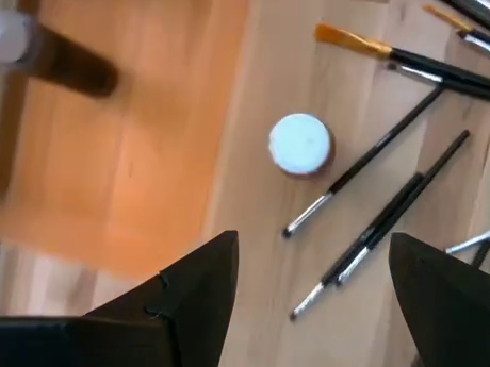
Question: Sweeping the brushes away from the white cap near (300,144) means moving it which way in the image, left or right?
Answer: right

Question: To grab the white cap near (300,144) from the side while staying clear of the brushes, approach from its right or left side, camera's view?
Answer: left

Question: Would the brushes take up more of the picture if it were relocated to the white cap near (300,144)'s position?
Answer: yes

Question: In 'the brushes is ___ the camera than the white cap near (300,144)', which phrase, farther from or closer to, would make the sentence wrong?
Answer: closer to

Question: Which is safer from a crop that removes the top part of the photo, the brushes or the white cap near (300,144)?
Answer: the brushes

